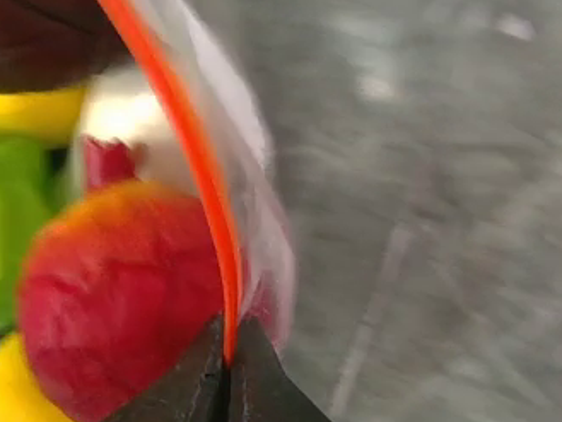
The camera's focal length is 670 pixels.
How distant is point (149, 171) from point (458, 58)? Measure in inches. About 3.6 in, straight-line.
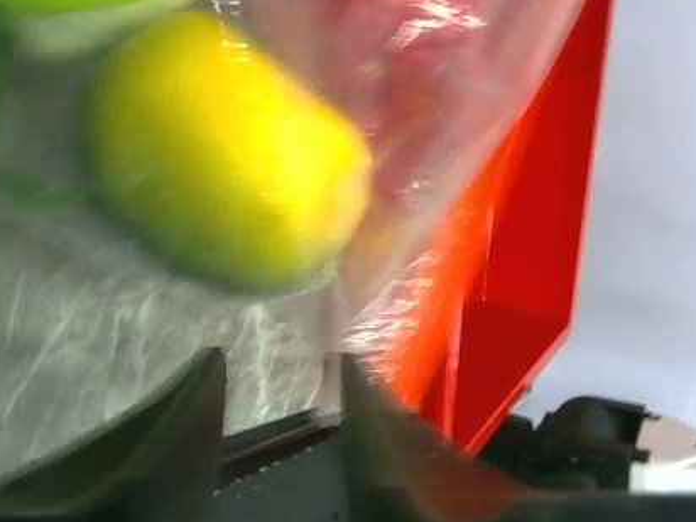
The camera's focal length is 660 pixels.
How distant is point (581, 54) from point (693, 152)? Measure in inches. About 11.3 in, straight-line.
